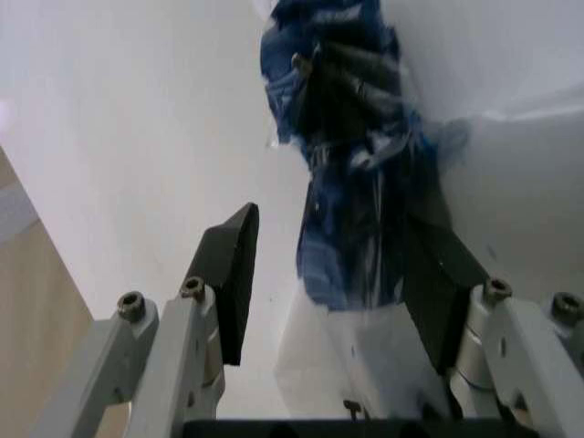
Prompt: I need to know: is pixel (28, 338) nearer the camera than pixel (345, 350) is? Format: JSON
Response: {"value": false}

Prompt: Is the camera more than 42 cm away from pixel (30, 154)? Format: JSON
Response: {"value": true}

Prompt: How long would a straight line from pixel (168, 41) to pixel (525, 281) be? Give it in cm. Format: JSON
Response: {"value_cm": 23.1}

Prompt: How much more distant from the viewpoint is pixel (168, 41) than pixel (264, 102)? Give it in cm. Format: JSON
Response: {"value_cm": 3.6}

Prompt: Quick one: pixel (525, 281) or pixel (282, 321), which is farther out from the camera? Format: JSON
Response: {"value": "pixel (282, 321)"}

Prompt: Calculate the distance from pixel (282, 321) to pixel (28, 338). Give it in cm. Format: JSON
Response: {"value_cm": 192.0}

